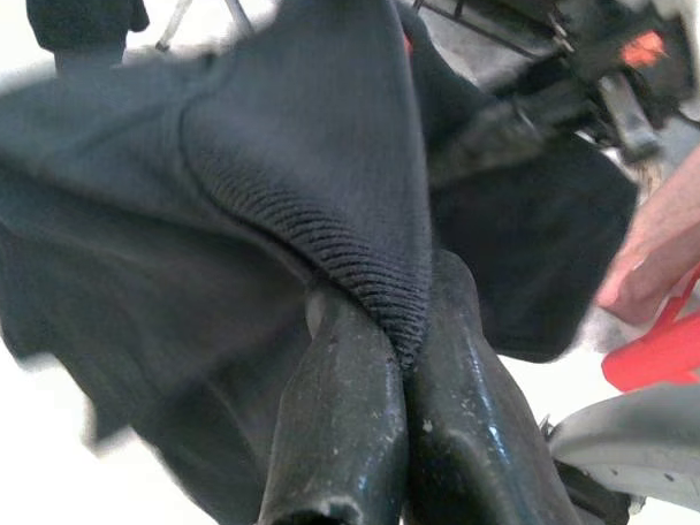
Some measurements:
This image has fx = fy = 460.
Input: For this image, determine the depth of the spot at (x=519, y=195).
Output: Roughly 0.200 meters
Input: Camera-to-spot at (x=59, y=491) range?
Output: Roughly 0.674 meters
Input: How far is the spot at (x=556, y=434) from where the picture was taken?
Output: Roughly 0.419 meters
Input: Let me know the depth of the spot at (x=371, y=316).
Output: Roughly 0.067 meters
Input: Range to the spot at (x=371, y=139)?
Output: Roughly 0.097 meters
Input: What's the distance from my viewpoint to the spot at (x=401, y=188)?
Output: Roughly 0.083 meters
